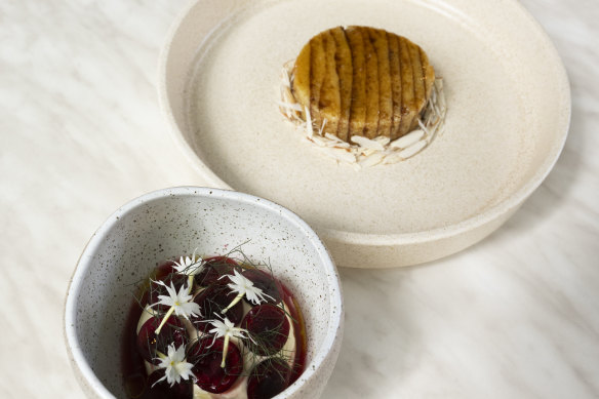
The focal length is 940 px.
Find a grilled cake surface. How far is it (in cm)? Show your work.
Location: (362, 82)
Opposite edges: (292, 72), (431, 90)
Apparent span = sqrt((431 - 292)**2 + (90 - 72)**2) = 140 px
Real span ~ 8.0 cm
Depth = focal length * real span / apparent span = 940 * 8.0 / 140 = 53.7 cm
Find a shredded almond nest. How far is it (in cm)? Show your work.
Location: (365, 145)
Opposite edges: (281, 112), (439, 134)
Apparent span = sqrt((439 - 281)**2 + (134 - 112)**2) = 160 px
Real span ~ 9.2 cm
Depth = focal length * real span / apparent span = 940 * 9.2 / 160 = 54.0 cm
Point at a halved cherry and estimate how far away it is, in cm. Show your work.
Location: (212, 364)
Opposite edges: (198, 341), (231, 386)
Apparent span = sqrt((231 - 198)**2 + (386 - 341)**2) = 56 px
Real span ~ 2.3 cm
Depth = focal length * real span / apparent span = 940 * 2.3 / 56 = 38.6 cm
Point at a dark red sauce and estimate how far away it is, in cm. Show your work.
Location: (162, 390)
Opposite edges: (121, 351), (304, 334)
Apparent span = sqrt((304 - 121)**2 + (351 - 334)**2) = 184 px
Real span ~ 7.9 cm
Depth = focal length * real span / apparent span = 940 * 7.9 / 184 = 40.4 cm
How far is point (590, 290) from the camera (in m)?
0.510
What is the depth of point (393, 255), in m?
0.470
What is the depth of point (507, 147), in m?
0.549
